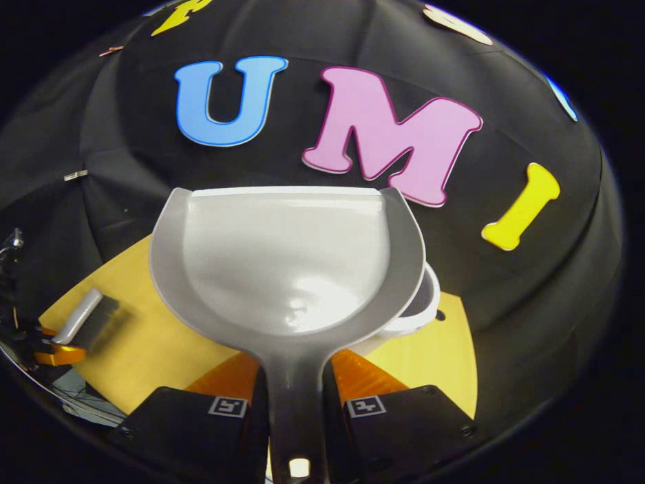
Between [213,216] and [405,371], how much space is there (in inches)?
19.23

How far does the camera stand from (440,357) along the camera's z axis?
41.7 centimetres

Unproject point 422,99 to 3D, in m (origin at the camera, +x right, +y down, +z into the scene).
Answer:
(0.214, -0.321, 0.318)

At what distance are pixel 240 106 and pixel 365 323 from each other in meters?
0.54

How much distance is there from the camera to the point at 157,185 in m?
0.59

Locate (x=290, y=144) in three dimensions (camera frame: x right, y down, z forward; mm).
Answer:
(-68, -256, 458)

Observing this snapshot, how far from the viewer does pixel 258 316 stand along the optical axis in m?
0.15

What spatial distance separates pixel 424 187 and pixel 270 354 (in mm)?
469

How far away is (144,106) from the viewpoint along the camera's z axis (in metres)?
0.38

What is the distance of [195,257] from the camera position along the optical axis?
0.16m

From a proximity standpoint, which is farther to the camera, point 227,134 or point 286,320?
point 227,134

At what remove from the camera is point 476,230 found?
1.514 ft

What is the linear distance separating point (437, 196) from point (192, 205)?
47.4 centimetres

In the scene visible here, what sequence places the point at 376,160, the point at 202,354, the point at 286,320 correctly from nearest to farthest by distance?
1. the point at 286,320
2. the point at 202,354
3. the point at 376,160

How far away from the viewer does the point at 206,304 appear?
0.476ft

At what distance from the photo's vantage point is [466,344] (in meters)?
0.46

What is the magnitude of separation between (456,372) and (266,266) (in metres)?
0.56

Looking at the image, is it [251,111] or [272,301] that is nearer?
[272,301]

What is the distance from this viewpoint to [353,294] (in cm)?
16.8

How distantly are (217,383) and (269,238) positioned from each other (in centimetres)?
12.6

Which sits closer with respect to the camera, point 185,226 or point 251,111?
point 185,226

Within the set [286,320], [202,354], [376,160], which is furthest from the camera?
[376,160]

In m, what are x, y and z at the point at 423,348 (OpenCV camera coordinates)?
(0.255, 0.288, 0.439)
